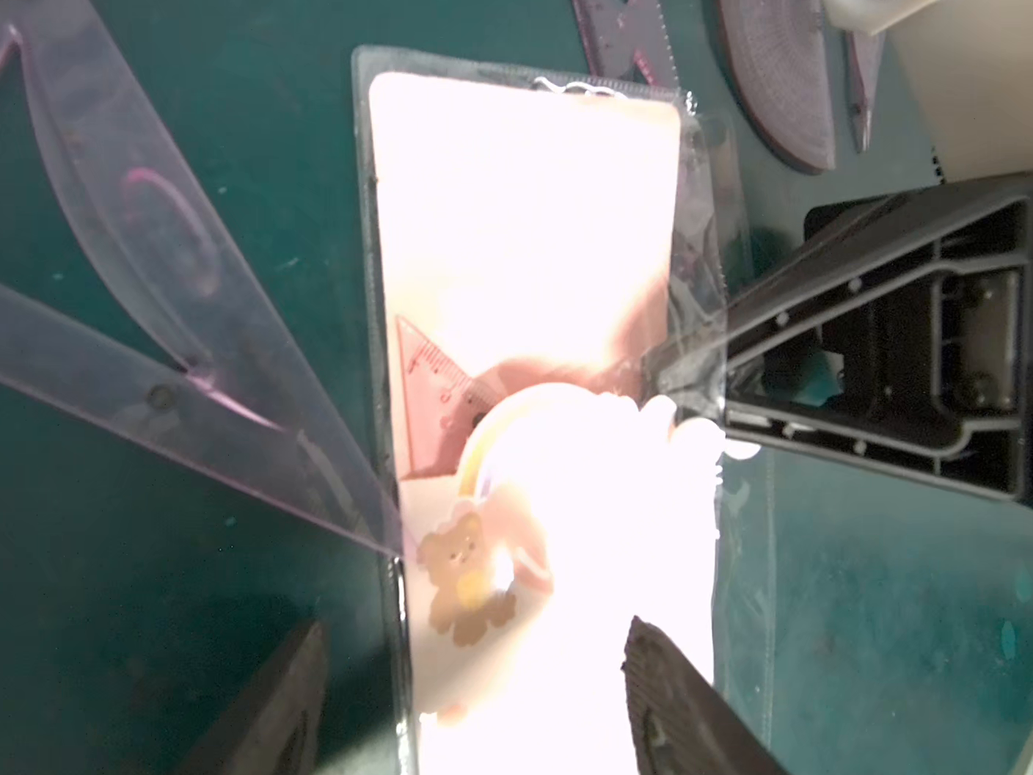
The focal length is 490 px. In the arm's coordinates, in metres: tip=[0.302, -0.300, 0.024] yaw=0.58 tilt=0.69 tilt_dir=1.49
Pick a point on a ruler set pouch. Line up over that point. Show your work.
Ruler set pouch: at (545, 227)
Spot straight below the gripper: (457, 633)
Offset right in the image ≈ 0.023 m
Offset up in the image ≈ 0.085 m
Image right, in the arm's axes = (cos(yaw), sin(yaw)) = (cos(0.58), sin(0.58)) = (0.836, 0.548)
Image up, in the arm's axes = (-sin(yaw), cos(yaw)) = (-0.548, 0.836)
Move = offset right * image right + offset up * image up = 0.023 * (0.836, 0.548) + 0.085 * (-0.548, 0.836) = (-0.027, 0.084) m
Target = tip + move = (0.302, -0.300) + (-0.027, 0.084) = (0.275, -0.216) m
Distance to move = sqrt((-0.027)^2 + 0.084^2) = 0.088 m
Lined up already (within 0.02 m)? 0.088 >= 0.02, so no
